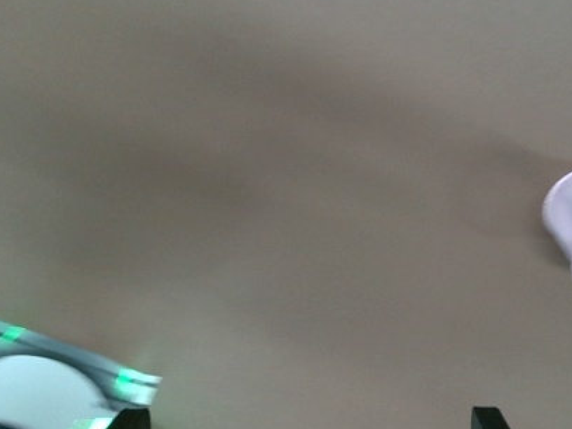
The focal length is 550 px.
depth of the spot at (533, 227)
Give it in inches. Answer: approximately 19.9 inches
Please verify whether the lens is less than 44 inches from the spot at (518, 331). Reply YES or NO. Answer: YES
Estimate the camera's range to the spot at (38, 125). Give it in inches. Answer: approximately 20.5 inches
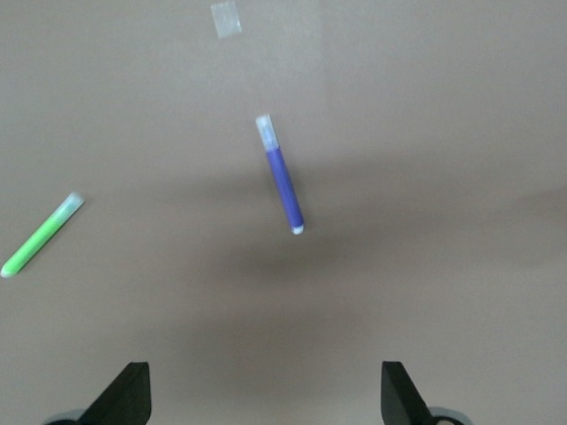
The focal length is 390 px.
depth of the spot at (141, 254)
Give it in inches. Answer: approximately 18.1 inches
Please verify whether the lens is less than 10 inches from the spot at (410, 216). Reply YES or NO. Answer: NO
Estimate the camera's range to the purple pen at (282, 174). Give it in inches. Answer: approximately 16.6 inches
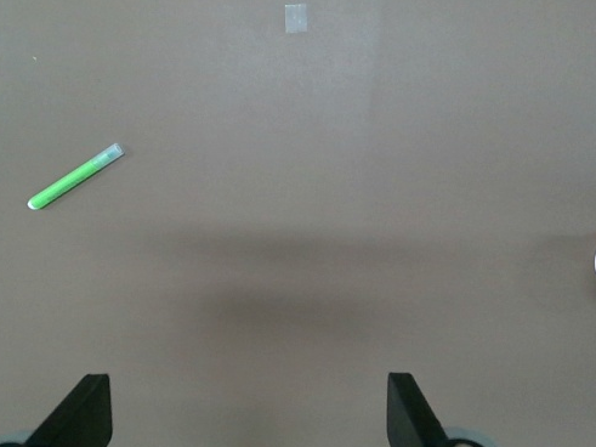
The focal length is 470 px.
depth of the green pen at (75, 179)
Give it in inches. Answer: approximately 21.2 inches
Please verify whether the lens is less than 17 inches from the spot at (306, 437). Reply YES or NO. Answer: NO
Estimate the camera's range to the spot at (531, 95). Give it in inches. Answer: approximately 20.6 inches
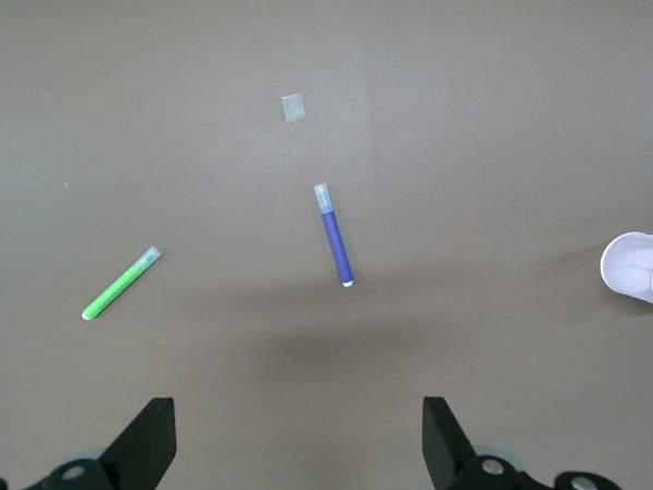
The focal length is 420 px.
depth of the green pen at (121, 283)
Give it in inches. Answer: approximately 21.1 inches
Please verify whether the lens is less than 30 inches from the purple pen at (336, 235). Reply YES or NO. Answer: YES
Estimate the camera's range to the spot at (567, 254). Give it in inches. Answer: approximately 21.0 inches
